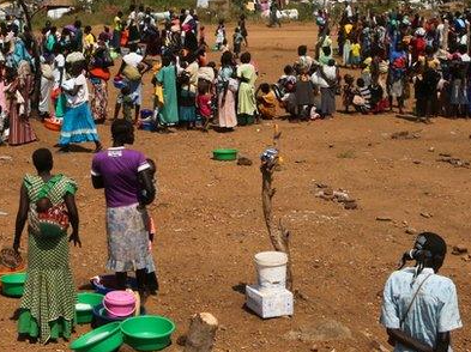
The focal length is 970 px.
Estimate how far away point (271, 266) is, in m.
7.949
